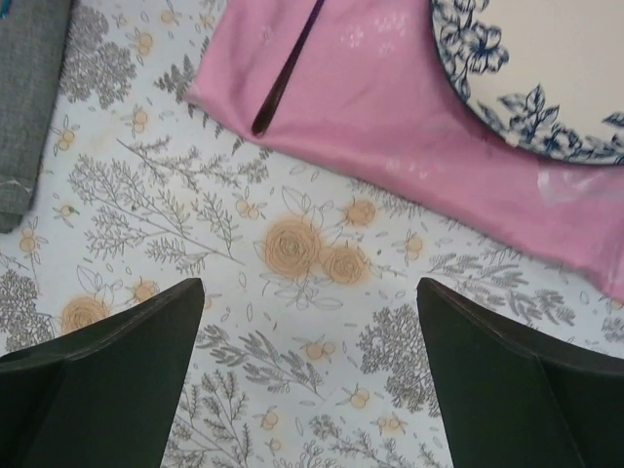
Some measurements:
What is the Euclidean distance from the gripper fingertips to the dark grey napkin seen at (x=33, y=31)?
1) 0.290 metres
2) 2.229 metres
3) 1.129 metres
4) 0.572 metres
1
